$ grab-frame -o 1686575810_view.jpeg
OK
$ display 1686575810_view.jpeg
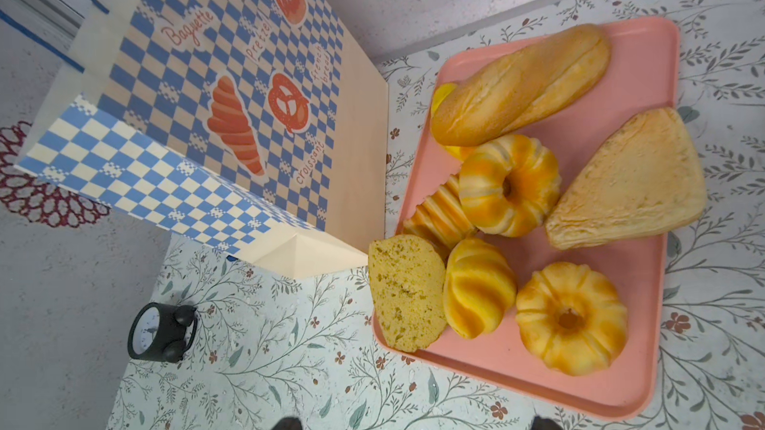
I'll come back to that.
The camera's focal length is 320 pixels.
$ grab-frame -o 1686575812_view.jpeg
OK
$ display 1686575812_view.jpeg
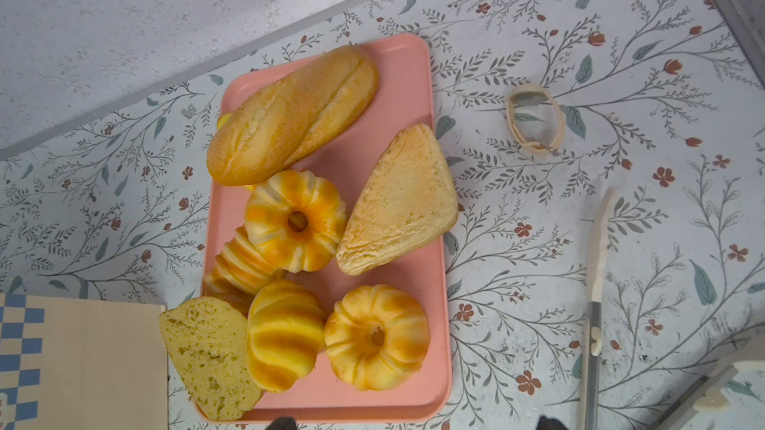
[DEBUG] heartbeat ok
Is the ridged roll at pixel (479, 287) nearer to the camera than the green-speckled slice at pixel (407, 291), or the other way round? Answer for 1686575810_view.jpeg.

Of the green-speckled slice at pixel (407, 291) and the ridged roll at pixel (479, 287), nearest the camera position is the ridged roll.

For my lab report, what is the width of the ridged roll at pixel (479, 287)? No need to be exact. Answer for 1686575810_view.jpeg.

The ridged roll at pixel (479, 287) has a width of 6 centimetres.

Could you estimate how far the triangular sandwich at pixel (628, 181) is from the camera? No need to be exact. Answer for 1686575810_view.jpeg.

The z-distance from the camera to the triangular sandwich at pixel (628, 181) is 26 centimetres.

